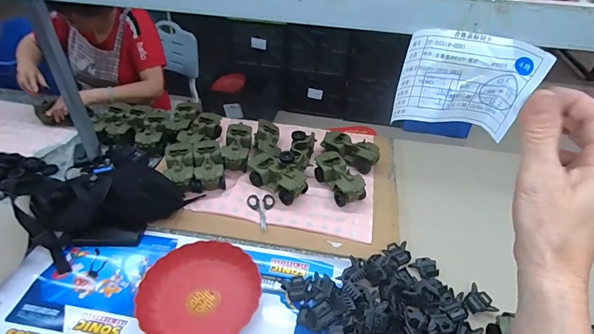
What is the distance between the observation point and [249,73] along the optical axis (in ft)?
8.014

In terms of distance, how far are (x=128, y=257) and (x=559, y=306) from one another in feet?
2.758

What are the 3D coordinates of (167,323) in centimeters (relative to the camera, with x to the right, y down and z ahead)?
(-25.8, 31.1, 70.1)

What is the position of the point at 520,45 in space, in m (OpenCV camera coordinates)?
(0.153, -0.083, 0.241)

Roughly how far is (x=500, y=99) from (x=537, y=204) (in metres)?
0.094

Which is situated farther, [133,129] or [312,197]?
[133,129]

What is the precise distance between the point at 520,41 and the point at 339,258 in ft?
2.174

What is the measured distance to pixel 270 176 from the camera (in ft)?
3.177

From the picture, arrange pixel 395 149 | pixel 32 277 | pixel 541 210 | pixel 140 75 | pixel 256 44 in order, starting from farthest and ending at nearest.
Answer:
pixel 256 44, pixel 140 75, pixel 395 149, pixel 32 277, pixel 541 210

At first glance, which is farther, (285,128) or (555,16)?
(285,128)

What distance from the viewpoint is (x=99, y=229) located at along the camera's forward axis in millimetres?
837

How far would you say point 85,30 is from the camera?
4.076ft

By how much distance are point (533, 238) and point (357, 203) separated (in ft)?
2.447

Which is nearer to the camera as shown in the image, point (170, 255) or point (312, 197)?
point (170, 255)

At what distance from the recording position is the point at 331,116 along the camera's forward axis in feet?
8.378

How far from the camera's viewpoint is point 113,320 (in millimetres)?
700

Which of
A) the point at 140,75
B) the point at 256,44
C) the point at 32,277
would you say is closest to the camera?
the point at 32,277

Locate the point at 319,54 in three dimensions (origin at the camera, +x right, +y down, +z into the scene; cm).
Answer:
(14.7, -75.0, 234.2)

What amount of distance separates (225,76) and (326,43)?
0.713 meters

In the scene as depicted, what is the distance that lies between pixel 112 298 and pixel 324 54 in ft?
6.523

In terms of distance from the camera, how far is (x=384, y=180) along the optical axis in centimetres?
104.9

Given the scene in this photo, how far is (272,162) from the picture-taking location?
99.0 centimetres

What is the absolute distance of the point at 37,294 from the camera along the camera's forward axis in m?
0.735
